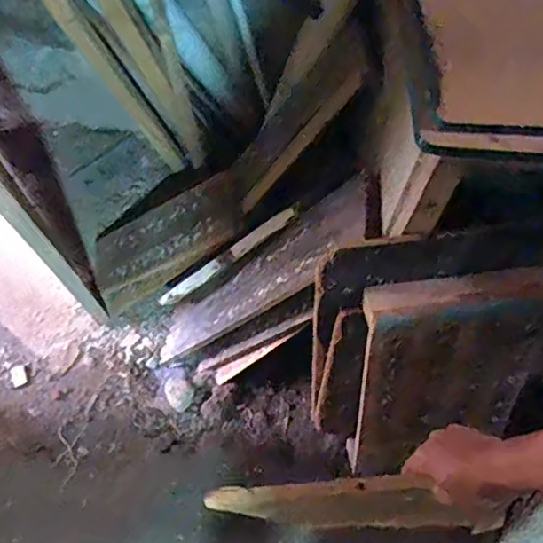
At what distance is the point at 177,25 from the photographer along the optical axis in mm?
1345

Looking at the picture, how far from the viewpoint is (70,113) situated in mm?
1770

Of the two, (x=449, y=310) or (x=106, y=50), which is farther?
(x=106, y=50)

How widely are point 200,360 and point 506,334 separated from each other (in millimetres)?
747

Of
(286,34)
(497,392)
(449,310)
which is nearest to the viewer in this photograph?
(449,310)

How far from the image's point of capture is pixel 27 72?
1616 millimetres

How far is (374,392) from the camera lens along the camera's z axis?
40.05 inches

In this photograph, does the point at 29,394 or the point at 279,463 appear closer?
the point at 279,463

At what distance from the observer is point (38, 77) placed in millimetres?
1619

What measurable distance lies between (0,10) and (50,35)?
0.13m

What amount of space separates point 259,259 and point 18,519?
0.79 m

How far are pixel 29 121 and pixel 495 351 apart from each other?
152.6 cm

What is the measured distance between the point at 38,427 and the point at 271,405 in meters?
0.59

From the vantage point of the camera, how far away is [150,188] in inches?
65.77

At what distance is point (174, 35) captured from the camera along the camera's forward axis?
4.453 feet

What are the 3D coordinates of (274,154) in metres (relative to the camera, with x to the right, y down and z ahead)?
(0.007, -0.260, 1.241)

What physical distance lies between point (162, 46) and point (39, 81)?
1.657 feet

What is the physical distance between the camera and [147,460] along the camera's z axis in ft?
4.31

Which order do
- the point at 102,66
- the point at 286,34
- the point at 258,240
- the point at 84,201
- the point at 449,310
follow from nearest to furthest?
the point at 449,310 < the point at 258,240 < the point at 102,66 < the point at 286,34 < the point at 84,201

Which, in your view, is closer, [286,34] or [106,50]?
[106,50]

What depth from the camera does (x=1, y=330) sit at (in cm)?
153.8

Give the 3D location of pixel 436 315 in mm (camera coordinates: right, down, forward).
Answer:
(275, 73, 923)

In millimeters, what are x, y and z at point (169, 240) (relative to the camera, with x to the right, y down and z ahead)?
(-259, -80, 1419)
